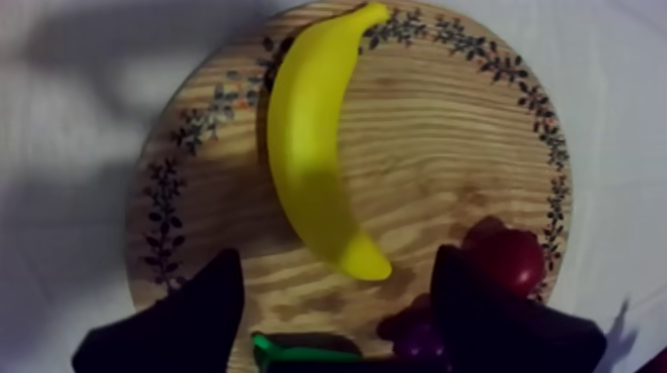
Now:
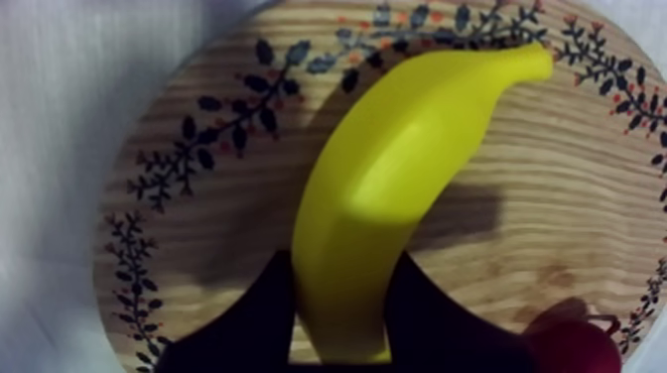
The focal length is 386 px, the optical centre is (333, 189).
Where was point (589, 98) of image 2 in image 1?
[461, 63]
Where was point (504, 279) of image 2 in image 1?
[432, 199]
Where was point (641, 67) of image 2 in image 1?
[492, 41]
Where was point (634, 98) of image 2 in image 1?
[492, 60]
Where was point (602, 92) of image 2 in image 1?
[469, 58]
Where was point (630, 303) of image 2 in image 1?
[539, 219]
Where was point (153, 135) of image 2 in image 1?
[194, 96]
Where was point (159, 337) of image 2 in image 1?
[177, 277]
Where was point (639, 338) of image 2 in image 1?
[560, 254]
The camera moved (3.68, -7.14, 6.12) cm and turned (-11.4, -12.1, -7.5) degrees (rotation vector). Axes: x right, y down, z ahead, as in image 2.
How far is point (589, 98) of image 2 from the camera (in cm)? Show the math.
Same point in image 1: (461, 63)
Lens distortion: too large to triangulate
Depth: about 12.3 cm
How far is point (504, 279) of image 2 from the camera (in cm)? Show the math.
Same point in image 1: (432, 199)
Lens distortion: too large to triangulate
Depth: about 16.4 cm
